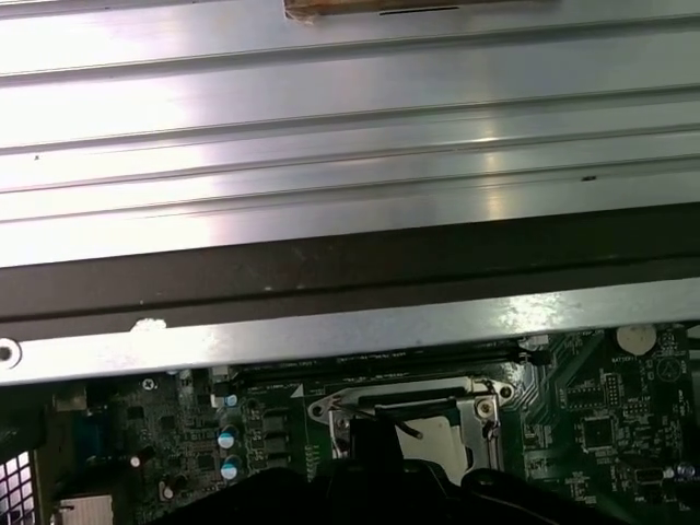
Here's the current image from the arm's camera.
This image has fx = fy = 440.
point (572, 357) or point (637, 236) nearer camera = point (637, 236)
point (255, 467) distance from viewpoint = 213 millimetres
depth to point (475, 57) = 244 millimetres
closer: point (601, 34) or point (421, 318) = point (421, 318)
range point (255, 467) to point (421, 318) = 182 millimetres
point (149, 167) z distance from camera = 245 millimetres
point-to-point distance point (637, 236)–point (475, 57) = 212 millimetres
